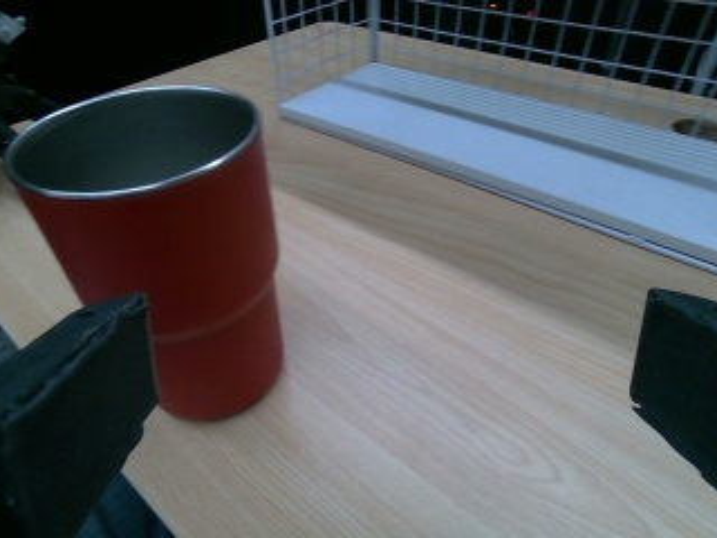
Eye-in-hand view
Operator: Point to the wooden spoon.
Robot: No wooden spoon in view.
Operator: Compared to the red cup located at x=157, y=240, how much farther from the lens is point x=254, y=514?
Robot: 0.046 meters.
